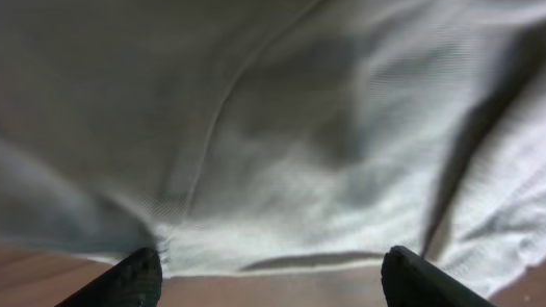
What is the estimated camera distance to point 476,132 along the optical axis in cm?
10.2

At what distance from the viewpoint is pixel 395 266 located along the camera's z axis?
8.8cm

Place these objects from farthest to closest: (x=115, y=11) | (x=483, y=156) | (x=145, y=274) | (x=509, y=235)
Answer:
(x=509, y=235) > (x=483, y=156) > (x=145, y=274) > (x=115, y=11)

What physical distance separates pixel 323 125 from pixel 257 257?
0.05 meters

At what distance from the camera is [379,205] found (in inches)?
4.39

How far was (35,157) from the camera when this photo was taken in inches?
3.10

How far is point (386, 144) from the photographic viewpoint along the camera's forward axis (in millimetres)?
97

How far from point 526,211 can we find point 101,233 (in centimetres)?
15.2

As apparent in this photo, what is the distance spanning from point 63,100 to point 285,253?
8.0 cm

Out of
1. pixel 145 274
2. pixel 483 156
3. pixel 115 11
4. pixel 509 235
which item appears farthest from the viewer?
pixel 509 235

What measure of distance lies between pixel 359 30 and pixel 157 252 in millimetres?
83

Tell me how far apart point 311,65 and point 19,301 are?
4.42 inches

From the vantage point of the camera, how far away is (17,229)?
0.09m

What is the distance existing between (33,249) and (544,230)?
18.7 centimetres

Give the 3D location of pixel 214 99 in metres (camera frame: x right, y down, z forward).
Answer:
(-0.014, -0.013, 0.080)

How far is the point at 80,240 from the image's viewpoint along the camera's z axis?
0.313 feet

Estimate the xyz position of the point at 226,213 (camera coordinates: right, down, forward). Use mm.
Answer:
(-14, 18, 100)

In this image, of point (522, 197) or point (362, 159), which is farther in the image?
point (522, 197)

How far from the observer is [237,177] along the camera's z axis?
94mm

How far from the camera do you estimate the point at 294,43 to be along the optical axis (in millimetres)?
76

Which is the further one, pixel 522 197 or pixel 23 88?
pixel 522 197

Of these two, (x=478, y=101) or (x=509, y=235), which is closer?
(x=478, y=101)

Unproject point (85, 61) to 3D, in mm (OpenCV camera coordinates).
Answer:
(-39, -19, 69)
